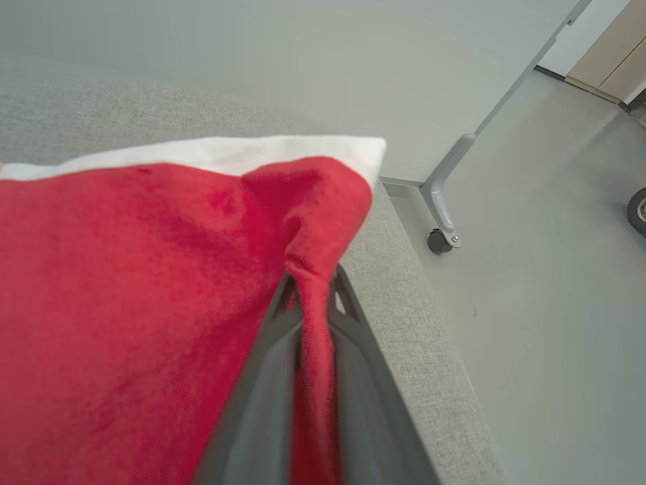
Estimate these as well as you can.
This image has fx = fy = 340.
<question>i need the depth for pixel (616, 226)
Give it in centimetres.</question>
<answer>Approximately 141.5 centimetres</answer>
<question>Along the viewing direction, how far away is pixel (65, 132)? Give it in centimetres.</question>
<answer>Approximately 19.7 centimetres</answer>
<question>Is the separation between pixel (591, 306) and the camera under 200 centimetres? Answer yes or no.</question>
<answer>Yes</answer>
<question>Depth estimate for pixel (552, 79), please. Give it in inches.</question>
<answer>Approximately 104.6 inches</answer>
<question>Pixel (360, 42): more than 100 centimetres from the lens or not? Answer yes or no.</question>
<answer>No</answer>
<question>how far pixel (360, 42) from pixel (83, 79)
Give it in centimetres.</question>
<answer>Approximately 46.1 centimetres</answer>
